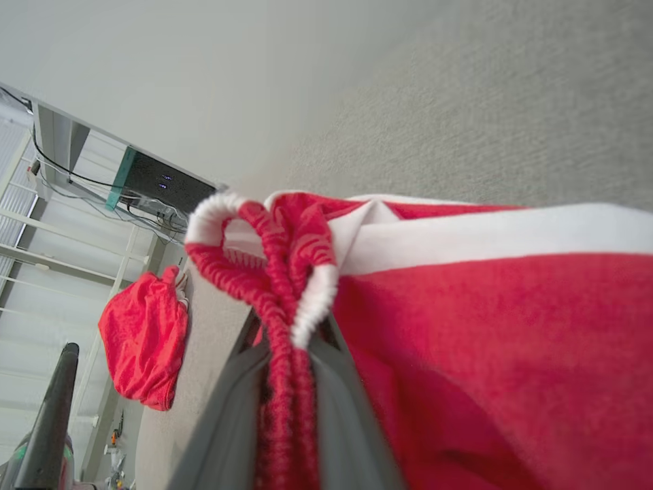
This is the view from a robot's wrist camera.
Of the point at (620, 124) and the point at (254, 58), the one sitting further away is the point at (254, 58).
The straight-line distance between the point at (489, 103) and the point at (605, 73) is 54 mm.
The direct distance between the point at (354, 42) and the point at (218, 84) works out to 285 mm.
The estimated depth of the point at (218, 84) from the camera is 678 mm.
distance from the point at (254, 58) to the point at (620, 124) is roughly 607 mm
